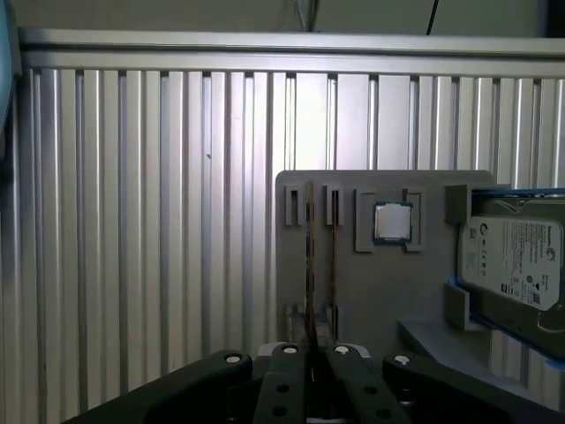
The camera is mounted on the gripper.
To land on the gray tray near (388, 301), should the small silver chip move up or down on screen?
down

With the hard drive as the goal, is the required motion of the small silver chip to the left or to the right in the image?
right

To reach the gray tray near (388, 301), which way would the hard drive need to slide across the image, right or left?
left

